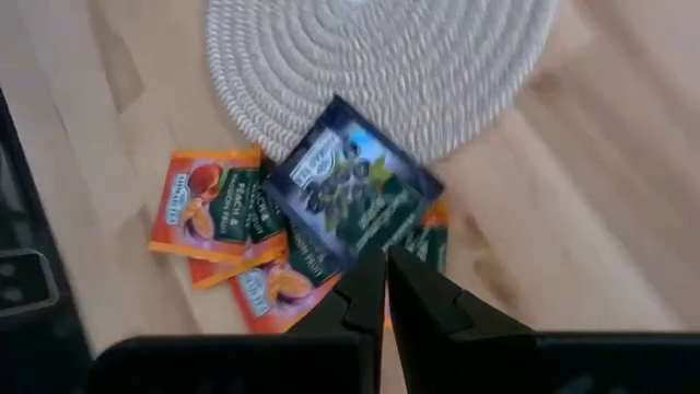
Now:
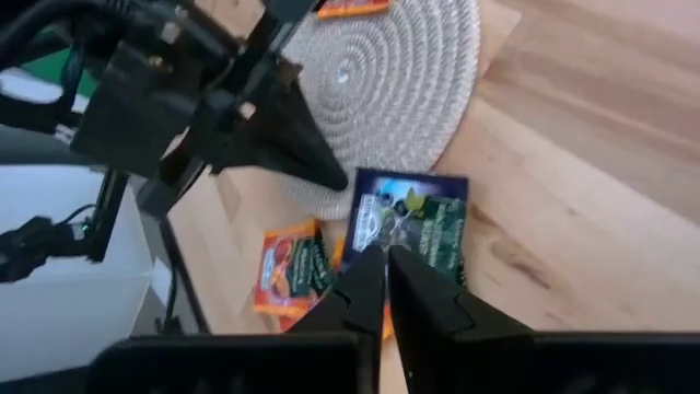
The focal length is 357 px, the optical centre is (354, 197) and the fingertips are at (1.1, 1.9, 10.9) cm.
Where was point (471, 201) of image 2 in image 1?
[467, 213]
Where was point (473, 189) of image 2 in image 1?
[474, 205]
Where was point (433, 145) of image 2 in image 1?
[455, 135]
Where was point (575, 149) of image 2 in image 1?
[595, 201]
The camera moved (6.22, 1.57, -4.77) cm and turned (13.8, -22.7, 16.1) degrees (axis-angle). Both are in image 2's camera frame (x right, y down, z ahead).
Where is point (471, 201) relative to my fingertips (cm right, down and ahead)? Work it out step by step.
Match in image 1: (467, 213)
Lens distortion: small
Without the rotation = (467, 213) rotated by (-13.8, 22.7, -16.1) degrees = (677, 251)
Parallax in x = 677 - 471 = 206 px
Pixels from centre = 677 - 354 = 323 px
Depth = (focal length × move right - pixels from centre × move ahead) / parallax = (357 × 6.22 - 323 × (-4.77)) / 206 = (2220.54 - (-1540.71)) / 206 = 3761.25 / 206 = 18.3 cm
Right of the camera = (x - centre x) × depth / focal length = (471 - 354) × 18.3 / 357 = 6.0 cm
Down from the camera = (y - centre y) × depth / focal length = (201 - 197) × 18.3 / 357 = 0.2 cm
Offset = (right, down, depth) - fingertips = (6.0, 0.2, 18.3) - (1.1, 1.9, 10.9) = (4.9, -1.7, 7.4) cm
Between the fingers? no
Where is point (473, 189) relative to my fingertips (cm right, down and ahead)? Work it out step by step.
Match in image 1: (474, 205)
Lens distortion: small
Without the rotation = (474, 205) rotated by (-13.8, 22.7, -16.1) degrees = (683, 239)
Parallax in x = 683 - 473 = 210 px
Pixels from centre = 683 - 354 = 329 px
Depth = (focal length × move right - pixels from centre × move ahead) / parallax = (357 × 6.22 - 329 × (-4.77)) / 210 = (2220.54 - (-1569.33)) / 210 = 3789.87 / 210 = 18.0 cm
Right of the camera = (x - centre x) × depth / focal length = (473 - 354) × 18.0 / 357 = 6.0 cm
Down from the camera = (y - centre y) × depth / focal length = (189 - 197) × 18.0 / 357 = -0.4 cm
Offset = (right, down, depth) - fingertips = (6.0, -0.4, 18.0) - (1.1, 1.9, 10.9) = (4.9, -2.3, 7.1) cm
Between the fingers? no
